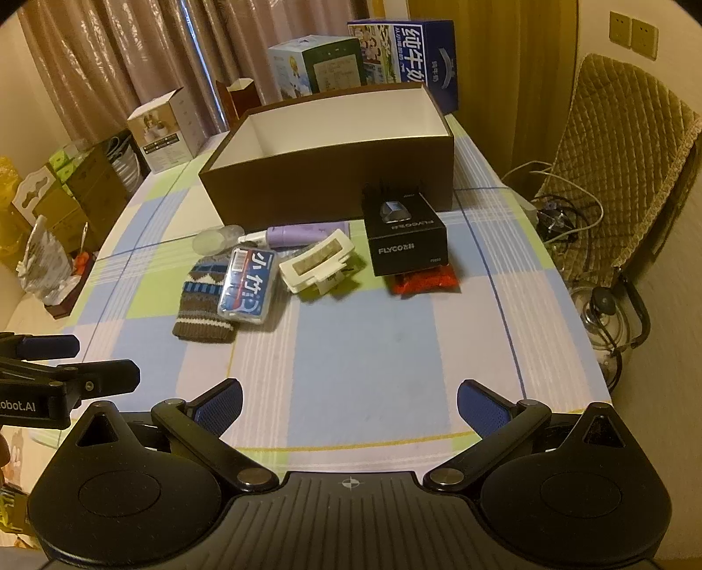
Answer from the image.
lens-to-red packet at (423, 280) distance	34 centimetres
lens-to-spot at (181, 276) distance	45 centimetres
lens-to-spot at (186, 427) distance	7 centimetres
